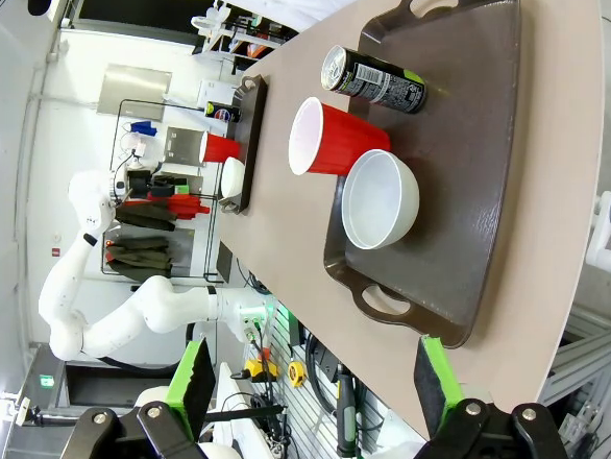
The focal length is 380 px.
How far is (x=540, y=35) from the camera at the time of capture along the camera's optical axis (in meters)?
0.275

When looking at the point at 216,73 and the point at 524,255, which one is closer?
the point at 524,255

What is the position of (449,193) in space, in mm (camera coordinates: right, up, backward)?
(152, 39, -379)

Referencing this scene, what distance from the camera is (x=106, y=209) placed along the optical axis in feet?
3.111

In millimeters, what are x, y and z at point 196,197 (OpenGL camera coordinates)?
(-1378, 407, -4650)

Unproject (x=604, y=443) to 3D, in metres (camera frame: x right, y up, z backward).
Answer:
(0.777, -0.548, -0.639)

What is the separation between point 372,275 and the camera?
49.3 cm

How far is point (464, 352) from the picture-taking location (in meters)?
0.341

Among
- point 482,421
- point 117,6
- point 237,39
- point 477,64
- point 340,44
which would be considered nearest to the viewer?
point 482,421

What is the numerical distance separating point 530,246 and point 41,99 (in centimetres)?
503.8

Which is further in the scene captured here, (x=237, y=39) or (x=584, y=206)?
(x=237, y=39)

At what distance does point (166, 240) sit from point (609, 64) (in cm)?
482.3

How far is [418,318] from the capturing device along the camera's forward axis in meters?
0.387

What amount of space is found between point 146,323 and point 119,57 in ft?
13.701

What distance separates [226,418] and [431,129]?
29.67 inches

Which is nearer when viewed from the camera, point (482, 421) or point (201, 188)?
point (482, 421)

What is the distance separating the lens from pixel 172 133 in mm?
4351

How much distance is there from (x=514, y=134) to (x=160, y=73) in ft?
15.628

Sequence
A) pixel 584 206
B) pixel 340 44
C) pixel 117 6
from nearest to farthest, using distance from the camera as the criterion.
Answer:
pixel 584 206 → pixel 340 44 → pixel 117 6

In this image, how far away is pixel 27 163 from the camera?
361.3 centimetres

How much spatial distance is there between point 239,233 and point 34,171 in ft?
13.711

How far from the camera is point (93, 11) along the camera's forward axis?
145.88 inches

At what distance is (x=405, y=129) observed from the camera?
1.487 ft
